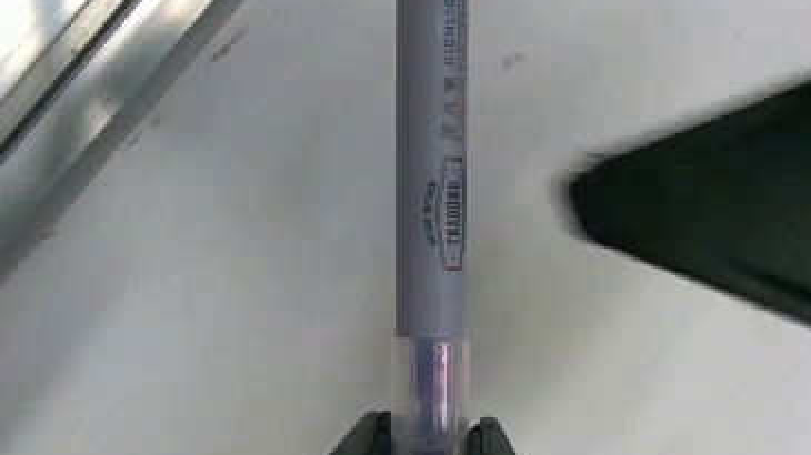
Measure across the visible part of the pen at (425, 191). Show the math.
Physical size ≈ 1.1 cm
Opposite edges: (397, 191), (466, 192)
Size in the image = √((466 − 397)² + (192 − 191)²) = 69 px
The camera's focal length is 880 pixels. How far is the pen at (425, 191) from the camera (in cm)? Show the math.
Distance = focal length × physical size ÷ size in the image = 880 × 1.1 ÷ 69 = 14.0 cm
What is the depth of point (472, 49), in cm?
30.1
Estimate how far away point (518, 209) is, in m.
0.330
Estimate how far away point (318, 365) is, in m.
0.302
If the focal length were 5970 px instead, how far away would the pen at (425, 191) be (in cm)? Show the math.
Distance = focal length × physical size ÷ size in the image = 5970 × 1.1 ÷ 69 = 95.2 cm
